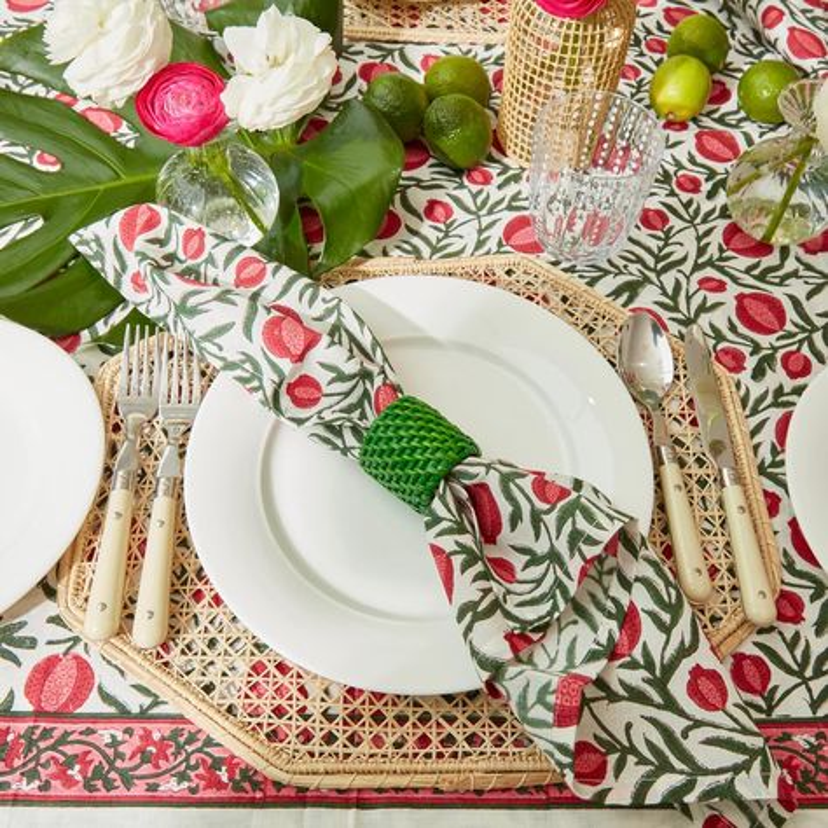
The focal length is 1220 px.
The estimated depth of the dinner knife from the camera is 75.7 centimeters.
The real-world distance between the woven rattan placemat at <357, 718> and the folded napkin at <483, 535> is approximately 12.6 centimeters.
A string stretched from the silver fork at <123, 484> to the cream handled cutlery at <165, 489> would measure 2.6 centimeters.
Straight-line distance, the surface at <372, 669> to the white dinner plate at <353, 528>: 9.5 centimeters.
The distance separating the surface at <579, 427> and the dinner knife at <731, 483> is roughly 10.0 centimeters.
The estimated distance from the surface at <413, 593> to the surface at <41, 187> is 41.4 centimeters.
